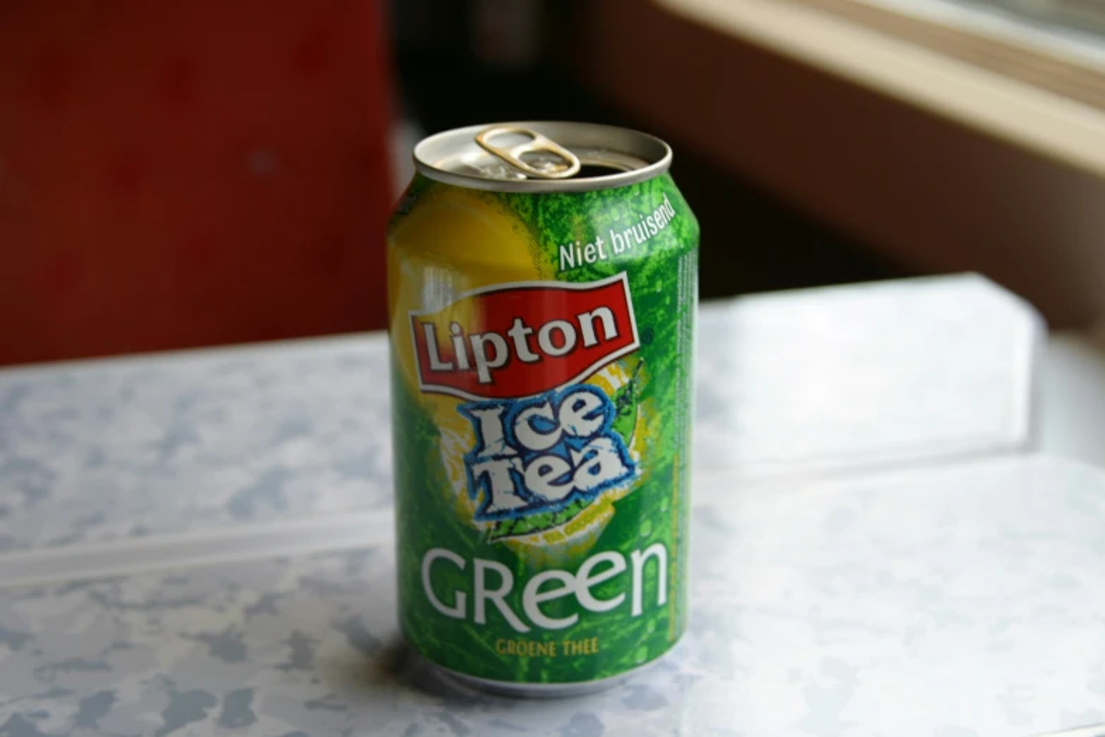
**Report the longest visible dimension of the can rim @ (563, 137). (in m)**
Somewhere around 0.055 meters.

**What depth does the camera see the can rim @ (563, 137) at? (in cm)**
43.8 centimeters from the camera.

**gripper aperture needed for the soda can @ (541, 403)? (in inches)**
About 2.4 inches, judging by the image.

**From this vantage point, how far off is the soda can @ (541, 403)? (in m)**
Somewhere near 0.403 meters.

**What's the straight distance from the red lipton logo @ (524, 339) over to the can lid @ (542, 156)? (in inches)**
Somewhere around 2.2 inches.

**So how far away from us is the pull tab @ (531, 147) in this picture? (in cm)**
Approximately 42.5 centimeters.

